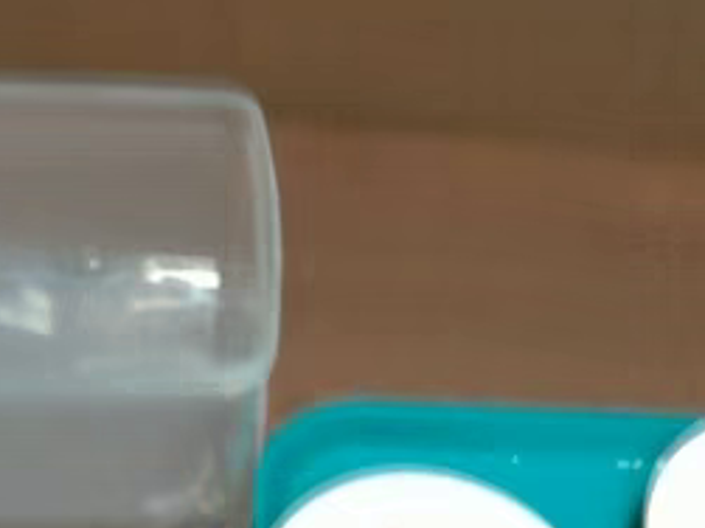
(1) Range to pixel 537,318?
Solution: That's 499 millimetres.
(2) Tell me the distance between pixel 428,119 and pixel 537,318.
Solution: I'd say 194 millimetres.
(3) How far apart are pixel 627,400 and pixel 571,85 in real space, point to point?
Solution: It's about 247 millimetres.
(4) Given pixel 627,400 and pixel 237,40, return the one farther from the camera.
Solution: Pixel 237,40 lies farther out.
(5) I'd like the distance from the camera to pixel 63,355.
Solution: Around 427 millimetres.
